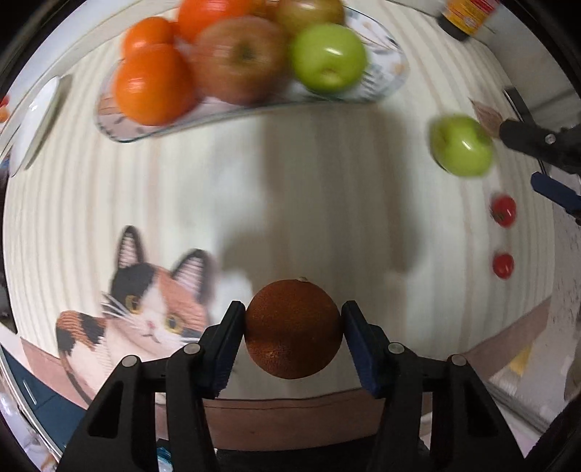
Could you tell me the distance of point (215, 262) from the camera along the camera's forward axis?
147 millimetres

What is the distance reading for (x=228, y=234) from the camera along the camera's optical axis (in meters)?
0.15

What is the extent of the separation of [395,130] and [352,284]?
12.8 centimetres

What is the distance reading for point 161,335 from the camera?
0.15 metres

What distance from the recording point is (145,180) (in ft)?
0.47

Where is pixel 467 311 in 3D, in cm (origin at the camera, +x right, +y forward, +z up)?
(16.6, 15.7, -6.1)

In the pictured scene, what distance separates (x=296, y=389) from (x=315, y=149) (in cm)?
18.3

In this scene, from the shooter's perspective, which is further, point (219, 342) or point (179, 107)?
point (179, 107)

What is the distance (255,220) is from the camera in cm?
14.8

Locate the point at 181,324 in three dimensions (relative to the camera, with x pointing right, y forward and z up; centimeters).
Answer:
(-8.5, 14.7, -5.9)

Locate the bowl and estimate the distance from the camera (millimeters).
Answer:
(381, 86), 125 millimeters

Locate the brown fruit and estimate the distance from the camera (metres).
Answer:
(293, 326), 0.092 metres

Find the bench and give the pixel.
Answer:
(309,174)

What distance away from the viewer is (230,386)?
0.492 ft

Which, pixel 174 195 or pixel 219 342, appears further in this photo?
pixel 174 195

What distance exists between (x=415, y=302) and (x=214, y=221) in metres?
0.16

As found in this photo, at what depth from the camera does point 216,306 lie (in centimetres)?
14.8

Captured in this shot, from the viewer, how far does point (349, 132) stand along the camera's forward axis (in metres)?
0.15

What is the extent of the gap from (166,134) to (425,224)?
0.718 feet

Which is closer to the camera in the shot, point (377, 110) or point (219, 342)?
point (219, 342)
